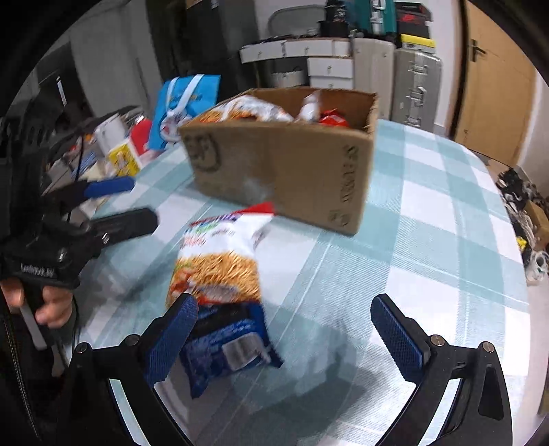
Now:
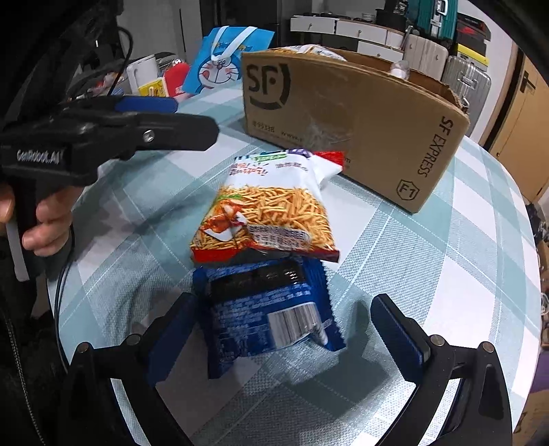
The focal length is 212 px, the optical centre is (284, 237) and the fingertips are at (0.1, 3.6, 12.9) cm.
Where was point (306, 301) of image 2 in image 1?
[248, 332]
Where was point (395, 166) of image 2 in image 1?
[321, 200]
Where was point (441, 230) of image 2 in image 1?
[386, 243]
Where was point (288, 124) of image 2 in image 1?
[229, 182]
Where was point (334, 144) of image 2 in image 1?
[267, 193]
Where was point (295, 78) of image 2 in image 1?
[221, 144]
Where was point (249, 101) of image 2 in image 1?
[194, 166]
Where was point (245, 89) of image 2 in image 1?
[189, 156]
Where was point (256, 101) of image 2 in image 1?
[199, 166]
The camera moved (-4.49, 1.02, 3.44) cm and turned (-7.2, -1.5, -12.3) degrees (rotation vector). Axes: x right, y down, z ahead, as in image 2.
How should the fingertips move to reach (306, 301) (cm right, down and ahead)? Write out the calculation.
In image 1: (248, 332)
Lens distortion: too large to triangulate
Depth by eye ≈ 10.6 cm
Right of the camera ≈ 1.2 cm
Down from the camera ≈ 3.4 cm
From the fingertips = (right, down, depth) - fingertips = (1.2, 3.4, 10.6) - (0.1, 3.6, 12.9) = (1.1, -0.2, -2.3) cm
Between the fingers? yes
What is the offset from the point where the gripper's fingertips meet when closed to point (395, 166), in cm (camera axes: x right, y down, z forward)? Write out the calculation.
In image 1: (321, 200)
Lens distortion: too large to triangulate
Depth by eye ≈ 15.4 cm
Right of the camera ≈ 9.4 cm
Down from the camera ≈ -6.0 cm
From the fingertips = (right, down, depth) - fingertips = (9.4, -6.0, 15.4) - (0.1, 3.6, 12.9) = (9.3, -9.6, 2.5) cm
Between the fingers? no
